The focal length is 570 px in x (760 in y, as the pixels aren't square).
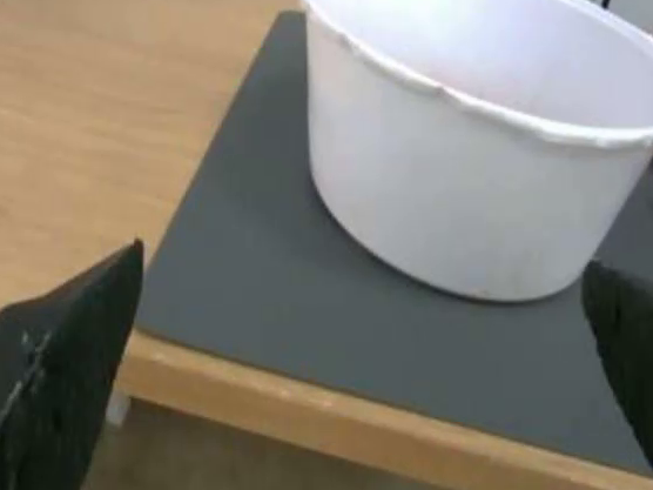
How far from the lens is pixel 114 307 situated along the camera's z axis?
0.111 m

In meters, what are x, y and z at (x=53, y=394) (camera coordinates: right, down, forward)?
(-0.043, 0.018, 0.088)

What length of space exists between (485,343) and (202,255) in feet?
0.514

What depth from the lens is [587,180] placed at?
281 mm

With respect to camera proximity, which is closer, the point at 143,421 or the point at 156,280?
the point at 156,280

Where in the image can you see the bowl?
(483, 134)

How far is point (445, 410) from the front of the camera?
269 millimetres

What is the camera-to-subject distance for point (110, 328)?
0.110 meters

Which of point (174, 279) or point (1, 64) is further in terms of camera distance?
point (1, 64)

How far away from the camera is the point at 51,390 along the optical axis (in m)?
0.088

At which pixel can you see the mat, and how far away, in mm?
[317, 323], 293 mm

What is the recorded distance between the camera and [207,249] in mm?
317

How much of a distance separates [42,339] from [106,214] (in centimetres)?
25.3

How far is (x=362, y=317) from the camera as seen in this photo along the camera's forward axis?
0.987 feet

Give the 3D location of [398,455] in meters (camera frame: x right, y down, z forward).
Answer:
(0.034, 0.074, 0.267)

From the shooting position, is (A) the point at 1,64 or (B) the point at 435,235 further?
(A) the point at 1,64

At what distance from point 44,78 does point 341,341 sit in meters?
0.286

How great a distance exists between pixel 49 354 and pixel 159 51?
1.413ft

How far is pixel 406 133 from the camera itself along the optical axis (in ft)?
0.919
